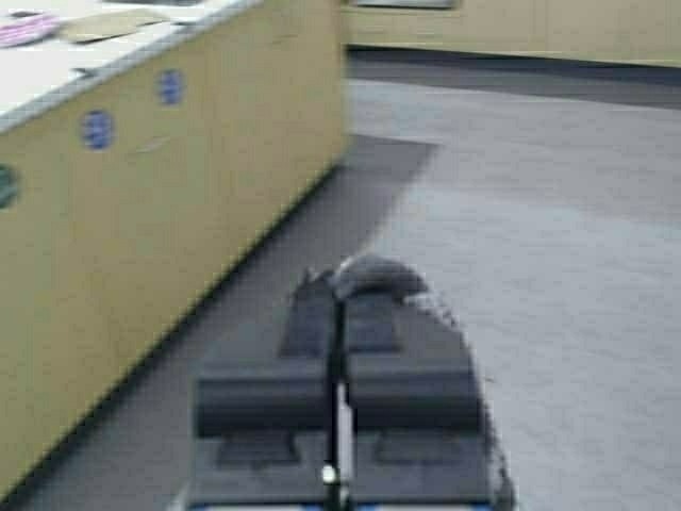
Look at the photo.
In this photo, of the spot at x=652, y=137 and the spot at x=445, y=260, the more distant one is the spot at x=652, y=137.
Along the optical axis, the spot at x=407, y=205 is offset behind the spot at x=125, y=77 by 0.9 m.
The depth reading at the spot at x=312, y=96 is 2.3 m.
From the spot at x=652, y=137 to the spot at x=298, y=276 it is 1.7 m.
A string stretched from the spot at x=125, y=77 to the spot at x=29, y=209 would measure 0.4 m.
